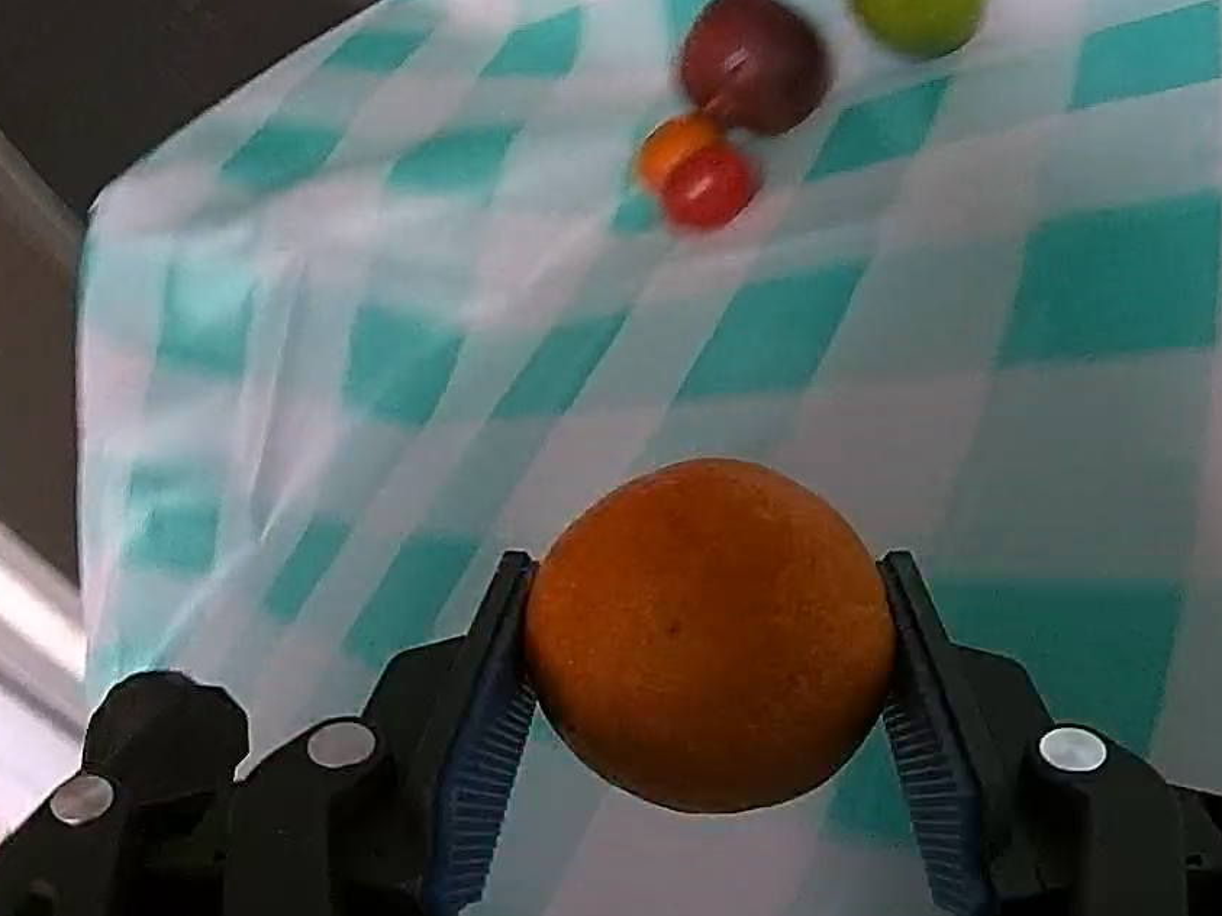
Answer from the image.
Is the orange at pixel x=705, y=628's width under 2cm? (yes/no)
no

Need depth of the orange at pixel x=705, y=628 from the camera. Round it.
9cm

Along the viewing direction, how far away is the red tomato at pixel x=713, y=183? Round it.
34cm

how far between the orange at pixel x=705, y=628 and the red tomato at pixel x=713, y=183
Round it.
27cm

